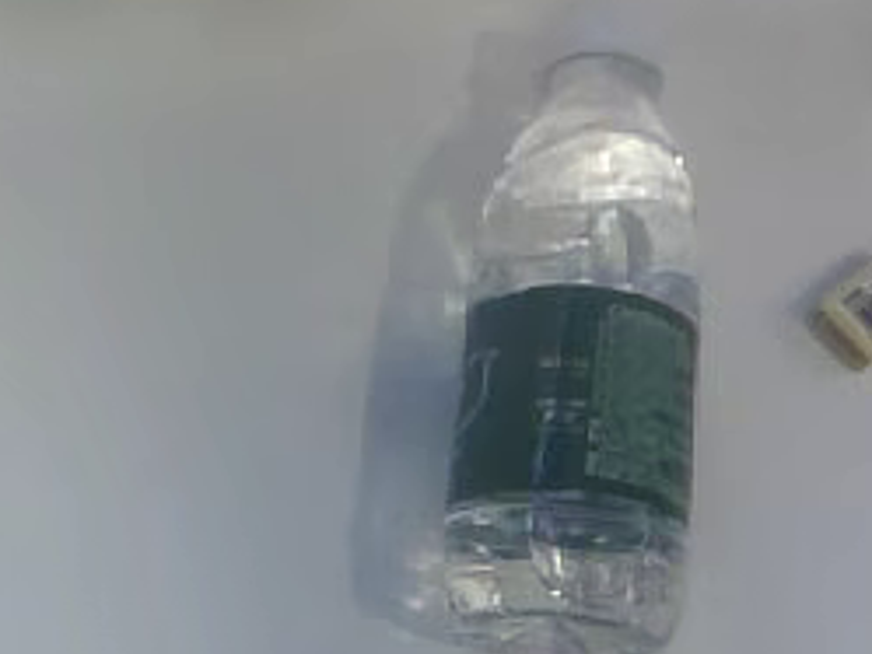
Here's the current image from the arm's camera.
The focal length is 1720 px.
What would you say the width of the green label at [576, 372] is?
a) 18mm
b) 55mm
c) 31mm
b

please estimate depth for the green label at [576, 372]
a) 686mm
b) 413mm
b

